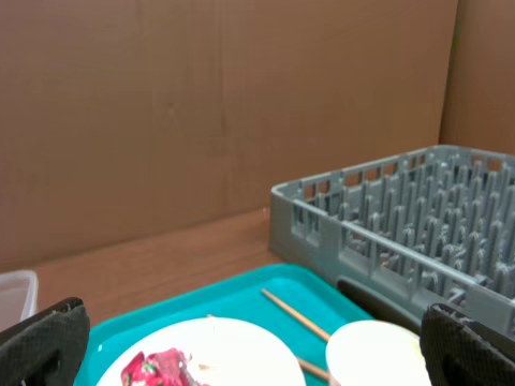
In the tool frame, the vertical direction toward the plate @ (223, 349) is down.
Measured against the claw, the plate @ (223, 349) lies left.
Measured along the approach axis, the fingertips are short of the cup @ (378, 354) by 4.6 in.
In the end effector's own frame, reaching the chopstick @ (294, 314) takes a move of 1.8 in right, 9.4 in down and 9.4 in forward.
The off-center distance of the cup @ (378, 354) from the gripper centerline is 3.7 in right.
